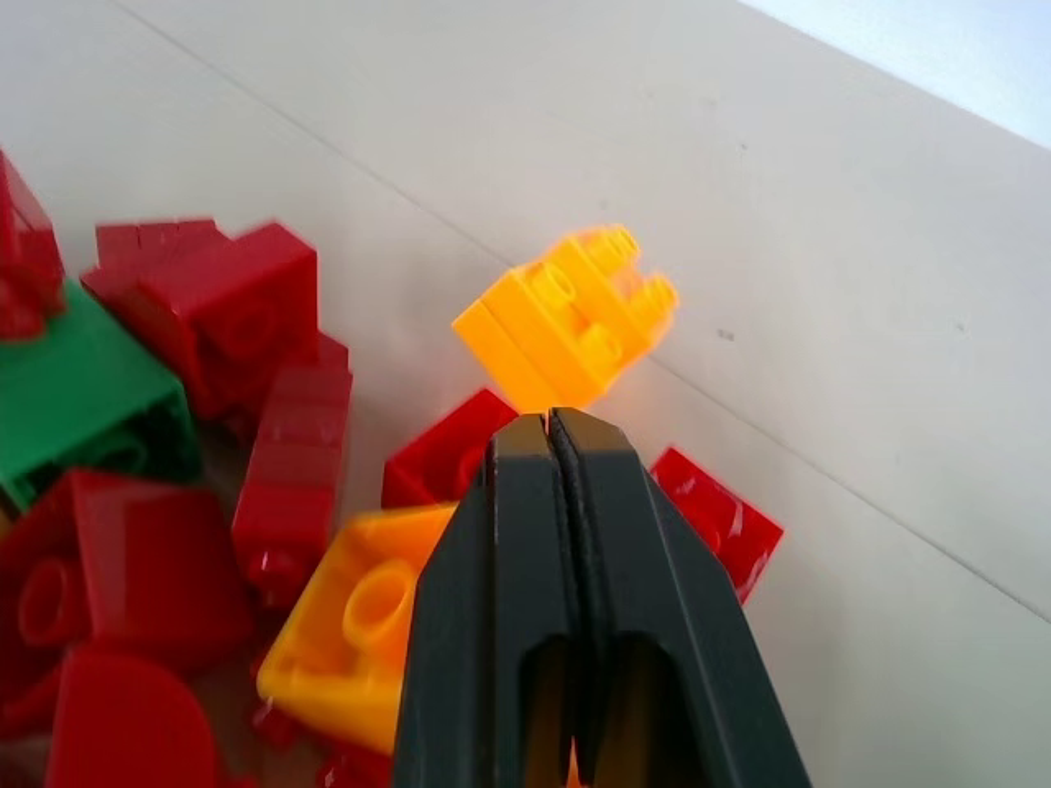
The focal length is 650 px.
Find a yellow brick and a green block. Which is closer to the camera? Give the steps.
Yellow brick: at (567, 320), depth ≈ 14.7 cm
Green block: at (82, 396), depth ≈ 11.9 cm
Depths: 11.9 < 14.7
Closer to the camera: green block
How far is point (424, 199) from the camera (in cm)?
22.3
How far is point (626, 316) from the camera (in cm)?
15.1
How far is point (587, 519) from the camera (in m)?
0.066
